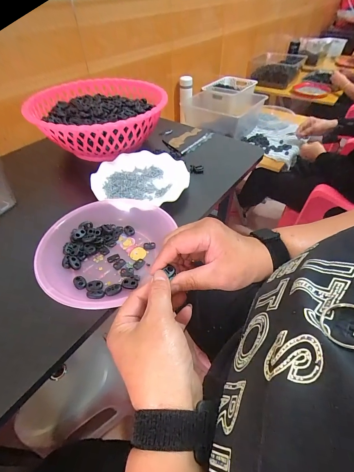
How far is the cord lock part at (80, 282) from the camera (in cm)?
33.6
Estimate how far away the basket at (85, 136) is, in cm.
57.1
